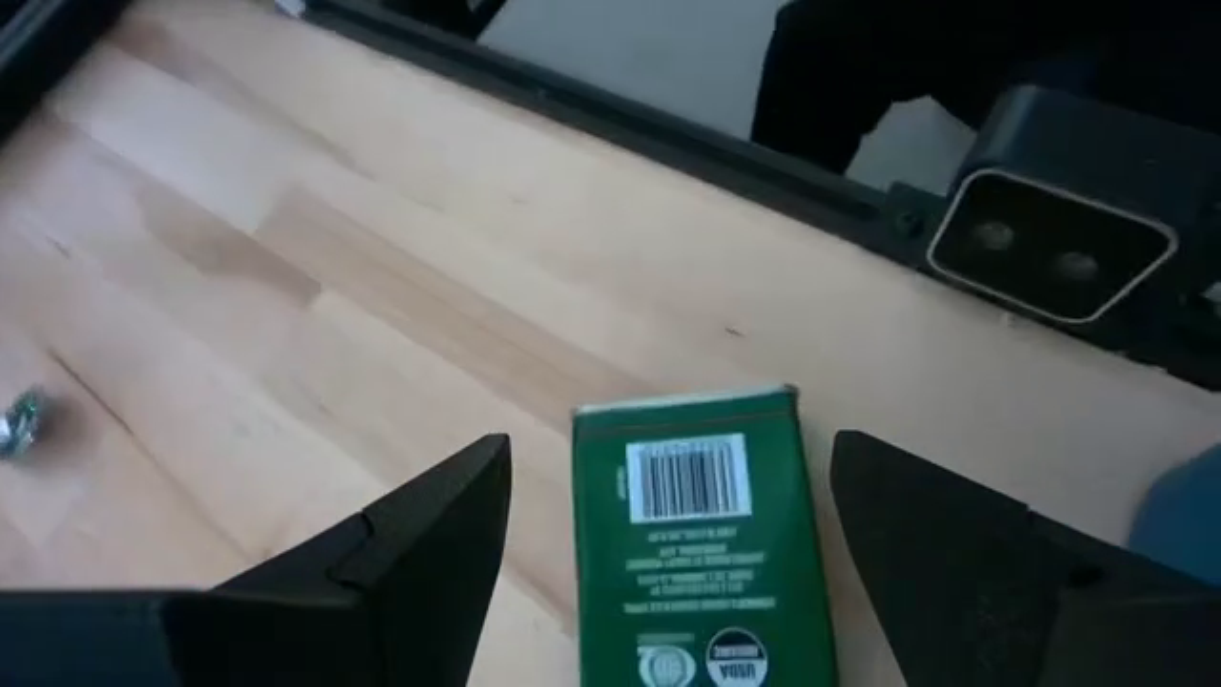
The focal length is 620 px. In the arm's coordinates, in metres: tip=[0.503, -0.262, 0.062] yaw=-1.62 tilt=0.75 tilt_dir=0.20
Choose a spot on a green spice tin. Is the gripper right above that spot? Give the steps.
Green spice tin: pixel (703, 535)
Where the gripper would land: (698, 491)
Gap right in the picture ≈ 0.000 m
Gap up in the picture ≈ -0.010 m
Picture right, in the arm's axes = (cos(yaw), sin(yaw)) = (cos(-1.62), sin(-1.62)) = (-0.049, -0.999)
Picture up, in the arm's axes = (-sin(yaw), cos(yaw)) = (0.999, -0.049)
Move = gap right × picture right + gap up × picture up = 0.000 × (-0.049, -0.999) + (-0.010) × (0.999, -0.049) = (-0.010, 0.000) m
Goal = tip + move = (0.503, -0.262) + (-0.010, 0.000) = (0.493, -0.262) m
Length of the move = √((-0.010)² + 0.000²) = 0.010 m
Lined up (within 0.02 m)? 0.010 < 0.02, so yes
